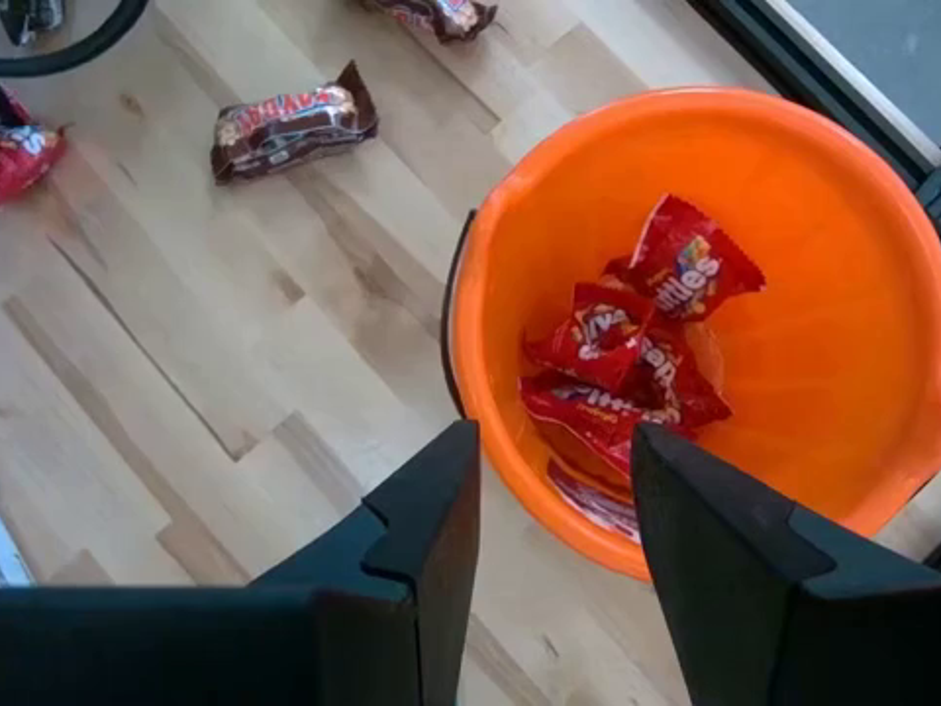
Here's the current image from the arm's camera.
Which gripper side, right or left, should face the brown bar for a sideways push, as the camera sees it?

Left.

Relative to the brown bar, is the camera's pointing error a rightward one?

Yes.

